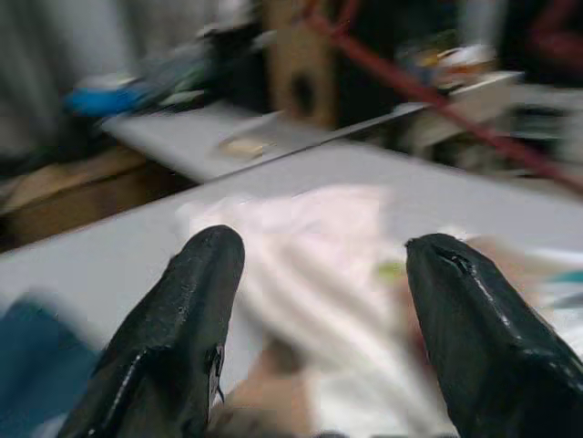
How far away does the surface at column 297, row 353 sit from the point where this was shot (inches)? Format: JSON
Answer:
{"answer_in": 11.5}
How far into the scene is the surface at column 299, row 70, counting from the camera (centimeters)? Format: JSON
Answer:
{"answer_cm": 87.6}
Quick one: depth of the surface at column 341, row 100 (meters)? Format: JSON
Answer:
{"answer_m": 0.855}
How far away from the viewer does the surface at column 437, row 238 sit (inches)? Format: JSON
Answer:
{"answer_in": 3.5}
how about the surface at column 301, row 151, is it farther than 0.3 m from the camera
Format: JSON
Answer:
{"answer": true}
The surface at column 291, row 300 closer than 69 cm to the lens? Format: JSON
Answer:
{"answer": true}
